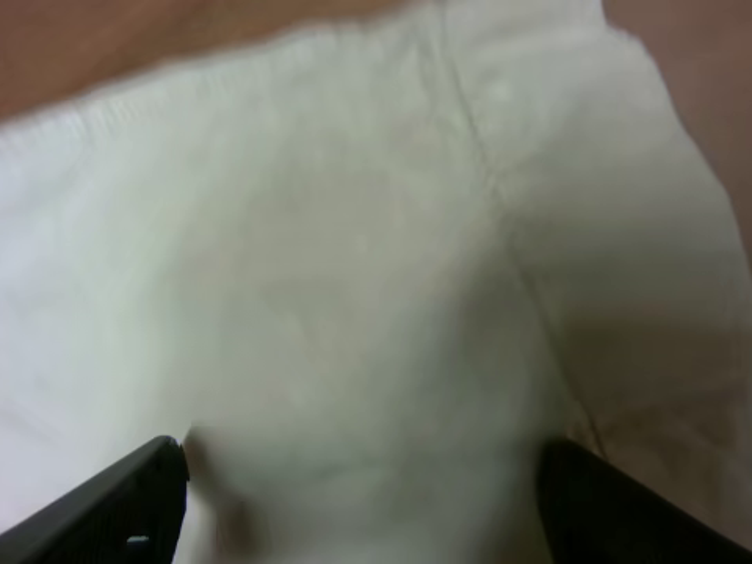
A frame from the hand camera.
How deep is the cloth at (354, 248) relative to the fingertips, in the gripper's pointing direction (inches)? Approx. 1.4 in.
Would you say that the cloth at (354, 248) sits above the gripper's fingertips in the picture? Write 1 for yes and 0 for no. 1.
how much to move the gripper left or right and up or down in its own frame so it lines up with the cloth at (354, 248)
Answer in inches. Left by 0.1 in, up by 1.2 in.
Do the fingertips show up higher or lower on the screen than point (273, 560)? Higher.
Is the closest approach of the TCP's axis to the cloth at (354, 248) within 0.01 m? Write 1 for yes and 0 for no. 0
